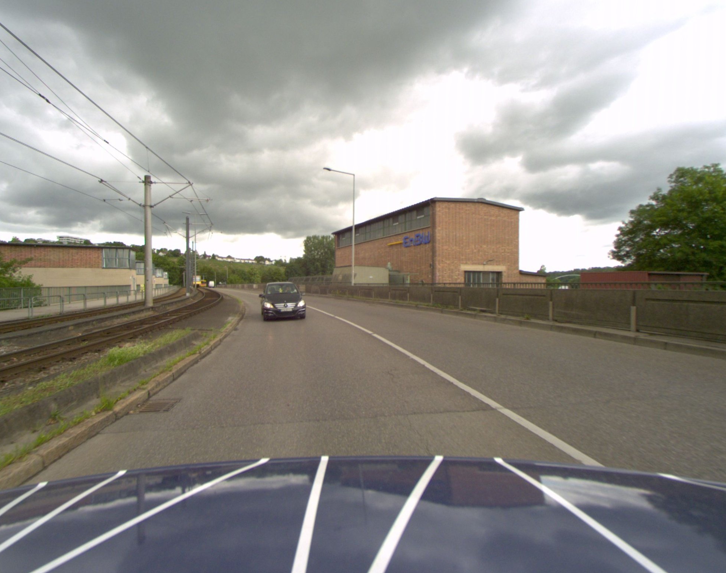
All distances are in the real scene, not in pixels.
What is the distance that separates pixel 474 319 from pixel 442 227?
20.9 meters

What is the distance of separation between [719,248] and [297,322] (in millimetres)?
41284

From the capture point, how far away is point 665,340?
286 inches

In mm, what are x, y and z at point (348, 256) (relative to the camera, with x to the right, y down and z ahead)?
(-2417, -4171, 47568)

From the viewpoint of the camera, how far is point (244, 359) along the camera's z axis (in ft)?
24.5

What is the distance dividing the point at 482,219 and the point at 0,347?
34481mm

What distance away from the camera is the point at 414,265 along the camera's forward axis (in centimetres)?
3446

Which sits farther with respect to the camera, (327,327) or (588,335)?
(327,327)

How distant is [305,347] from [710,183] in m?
45.9

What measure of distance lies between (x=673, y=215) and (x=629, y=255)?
9666 mm

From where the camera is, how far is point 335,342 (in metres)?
9.15

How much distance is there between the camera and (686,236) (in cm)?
3692

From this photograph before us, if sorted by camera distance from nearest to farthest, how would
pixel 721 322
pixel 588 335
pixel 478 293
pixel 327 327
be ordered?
pixel 721 322, pixel 588 335, pixel 327 327, pixel 478 293

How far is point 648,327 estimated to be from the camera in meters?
7.57

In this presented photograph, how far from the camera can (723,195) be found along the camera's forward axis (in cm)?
3629

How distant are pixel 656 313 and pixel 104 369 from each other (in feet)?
33.8

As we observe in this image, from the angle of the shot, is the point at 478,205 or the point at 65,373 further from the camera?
the point at 478,205

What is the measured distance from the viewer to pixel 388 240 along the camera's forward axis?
127 ft

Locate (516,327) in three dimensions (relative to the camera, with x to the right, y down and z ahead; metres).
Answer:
(4.37, 1.21, 10.40)

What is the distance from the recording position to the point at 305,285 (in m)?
35.4

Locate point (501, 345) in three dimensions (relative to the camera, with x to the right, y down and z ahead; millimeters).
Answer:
(3244, 1400, 8512)

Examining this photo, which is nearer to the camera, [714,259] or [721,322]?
[721,322]

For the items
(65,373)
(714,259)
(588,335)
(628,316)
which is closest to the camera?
(65,373)
